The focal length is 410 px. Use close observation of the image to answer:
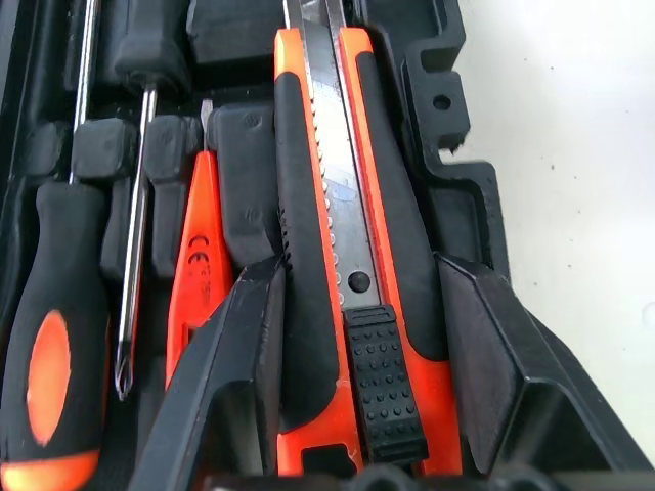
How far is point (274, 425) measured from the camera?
0.234ft

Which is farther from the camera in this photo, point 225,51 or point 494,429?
point 225,51

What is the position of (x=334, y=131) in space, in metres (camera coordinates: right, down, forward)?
(0.002, -0.029, 0.102)

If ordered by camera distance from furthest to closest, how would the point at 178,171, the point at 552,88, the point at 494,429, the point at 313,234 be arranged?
the point at 552,88 → the point at 178,171 → the point at 313,234 → the point at 494,429

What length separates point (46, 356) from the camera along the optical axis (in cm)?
10.0

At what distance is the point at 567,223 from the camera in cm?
12.5

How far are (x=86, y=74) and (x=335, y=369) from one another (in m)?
0.128

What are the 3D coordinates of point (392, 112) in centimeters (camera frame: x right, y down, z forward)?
(1.8, -3.7, 10.9)

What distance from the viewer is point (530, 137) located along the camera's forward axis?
134 millimetres

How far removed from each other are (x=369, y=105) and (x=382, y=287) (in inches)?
1.80

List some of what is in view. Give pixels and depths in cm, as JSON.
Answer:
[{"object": "utility knife", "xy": [348, 235], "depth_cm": 9.5}]

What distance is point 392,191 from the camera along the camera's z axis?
0.095m

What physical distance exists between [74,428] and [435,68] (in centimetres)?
13.5

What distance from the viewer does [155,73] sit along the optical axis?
126 millimetres

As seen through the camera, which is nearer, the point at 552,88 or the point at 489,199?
the point at 489,199

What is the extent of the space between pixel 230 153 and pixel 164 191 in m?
0.022

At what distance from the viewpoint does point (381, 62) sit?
0.121 meters

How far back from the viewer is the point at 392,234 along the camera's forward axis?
0.092m
